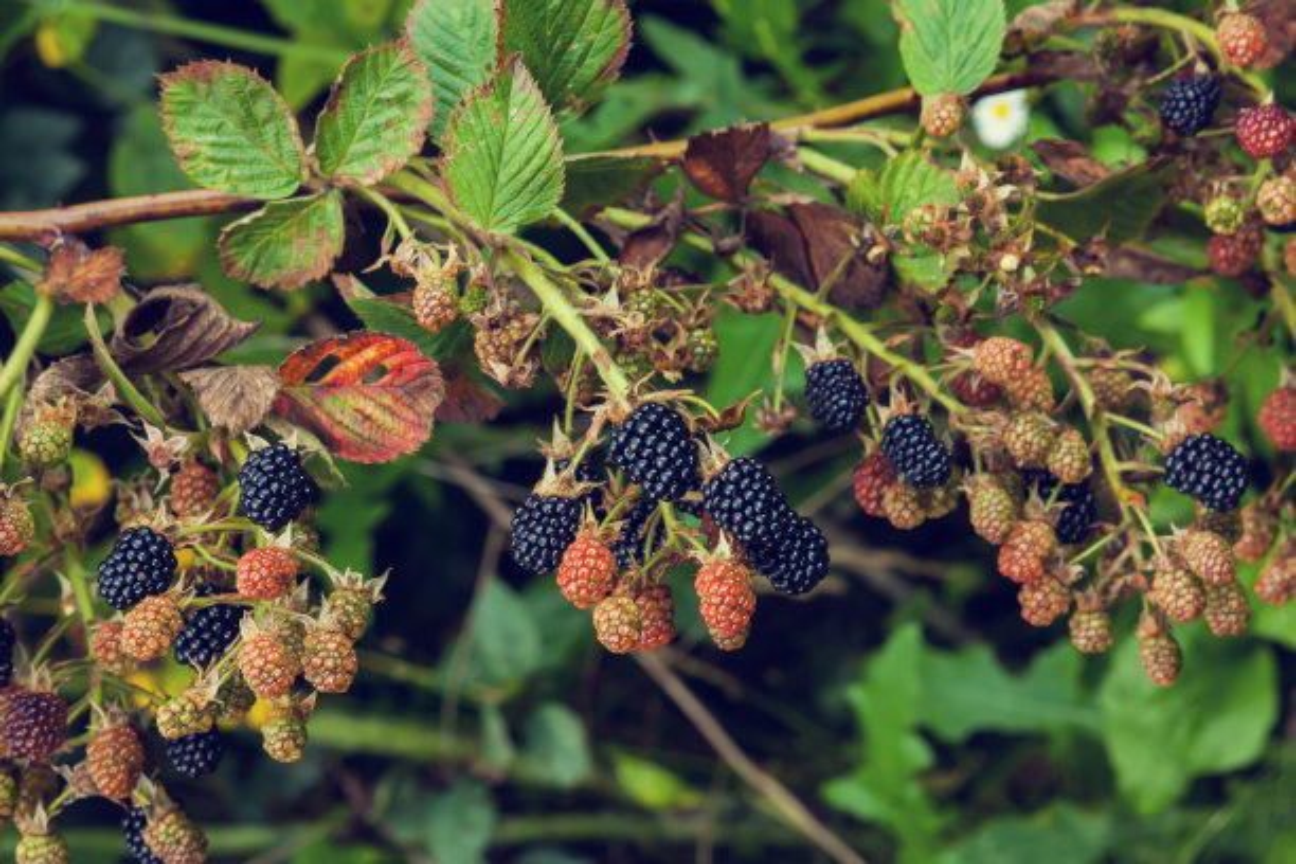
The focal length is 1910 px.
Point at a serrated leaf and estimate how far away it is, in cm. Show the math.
Location: (505, 153)
Edge pixels: (502, 231), (509, 60)
Span in pixels = sqrt((509 - 502)**2 + (231 - 60)**2) = 171 px
True span ~ 3.7 cm
Depth = focal length * true span / span in pixels = 1910 * 3.7 / 171 = 41.3 cm
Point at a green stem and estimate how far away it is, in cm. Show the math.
Location: (568, 320)
Edge pixels: (509, 248), (627, 394)
Span in pixels = sqrt((627 - 509)**2 + (394 - 248)**2) = 188 px
True span ~ 3.9 cm
Depth = focal length * true span / span in pixels = 1910 * 3.9 / 188 = 39.6 cm
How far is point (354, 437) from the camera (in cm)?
43.2
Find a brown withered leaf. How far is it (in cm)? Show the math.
Location: (176, 331)
Edge pixels: (109, 346), (259, 322)
Span in pixels = sqrt((259 - 109)**2 + (346 - 322)**2) = 152 px
True span ~ 3.4 cm
Depth = focal length * true span / span in pixels = 1910 * 3.4 / 152 = 42.7 cm
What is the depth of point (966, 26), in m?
0.454
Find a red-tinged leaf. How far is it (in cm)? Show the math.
Location: (363, 394)
Edge pixels: (280, 380), (437, 405)
Span in pixels = sqrt((437 - 280)**2 + (405 - 380)**2) = 159 px
True span ~ 3.6 cm
Depth = focal length * true span / span in pixels = 1910 * 3.6 / 159 = 43.2 cm
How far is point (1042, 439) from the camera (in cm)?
41.9
